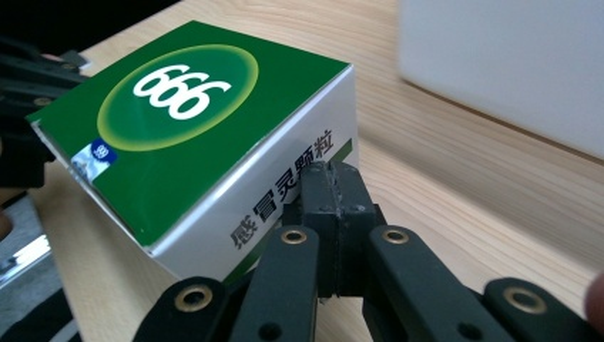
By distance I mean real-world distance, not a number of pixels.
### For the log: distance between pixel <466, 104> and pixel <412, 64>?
~0.039 m

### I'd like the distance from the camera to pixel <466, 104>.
~0.170 m

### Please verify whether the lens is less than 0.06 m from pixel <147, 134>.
no

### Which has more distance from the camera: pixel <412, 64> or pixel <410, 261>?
pixel <412, 64>

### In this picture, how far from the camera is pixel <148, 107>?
~0.111 m

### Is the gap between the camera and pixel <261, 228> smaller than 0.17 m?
yes

